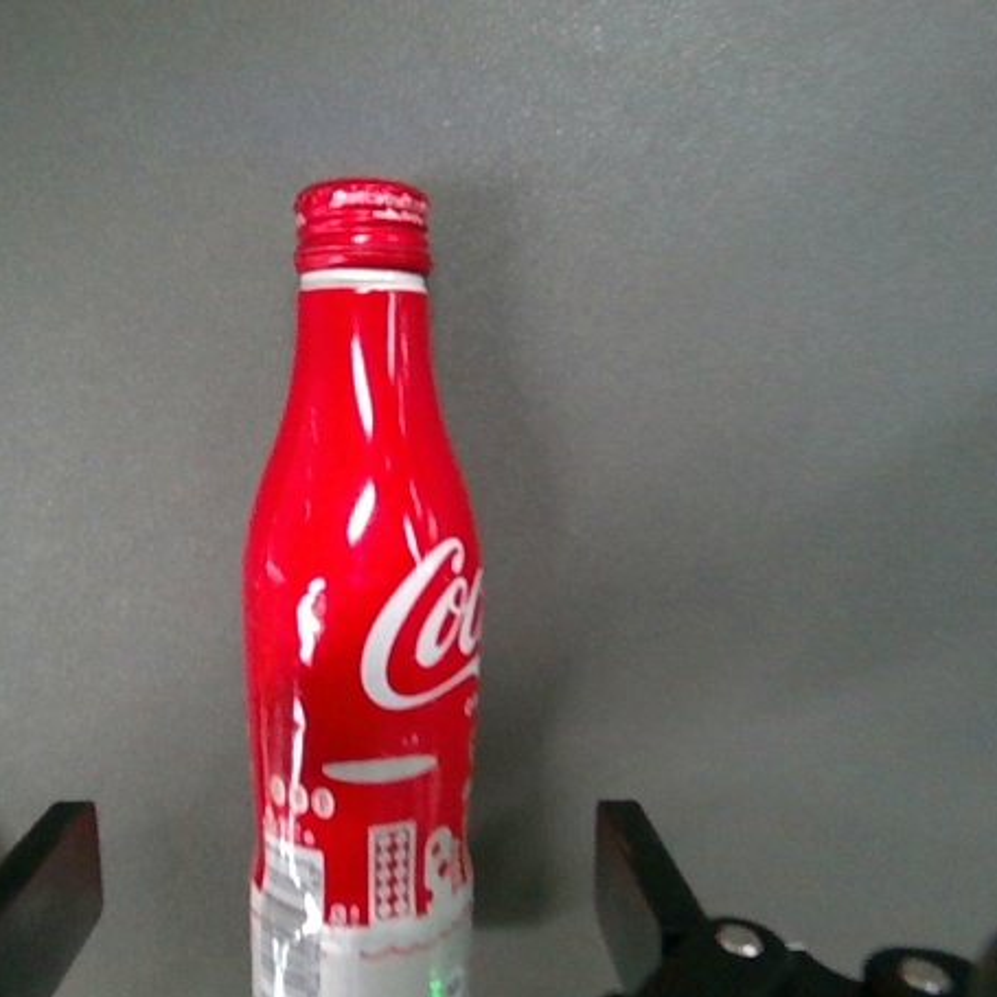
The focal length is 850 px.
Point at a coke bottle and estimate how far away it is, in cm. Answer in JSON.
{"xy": [362, 658], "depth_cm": 16.3}
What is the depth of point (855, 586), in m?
0.20
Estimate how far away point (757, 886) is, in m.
0.21
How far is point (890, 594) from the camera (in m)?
0.20
